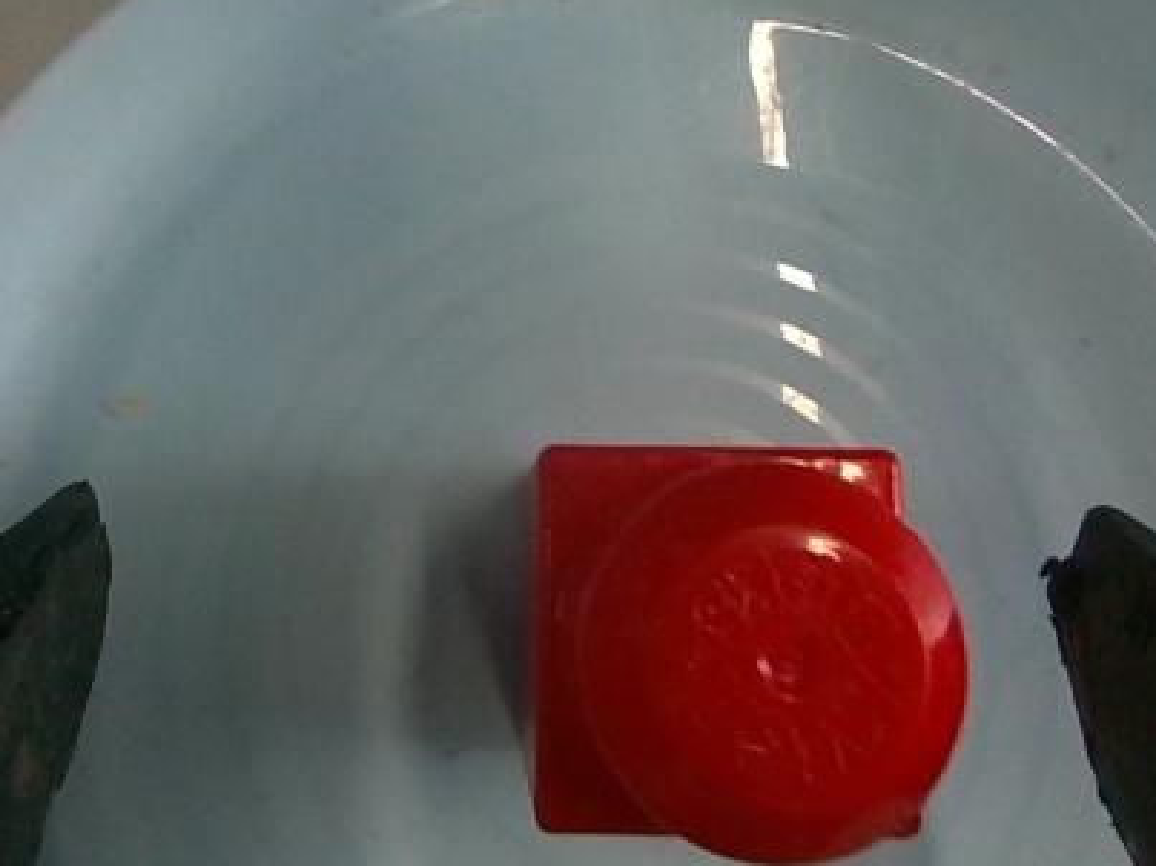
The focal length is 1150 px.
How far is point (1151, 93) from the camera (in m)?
0.137
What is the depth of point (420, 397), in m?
0.138
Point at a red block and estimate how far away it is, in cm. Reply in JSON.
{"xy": [747, 663], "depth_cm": 7.4}
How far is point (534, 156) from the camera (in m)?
0.145
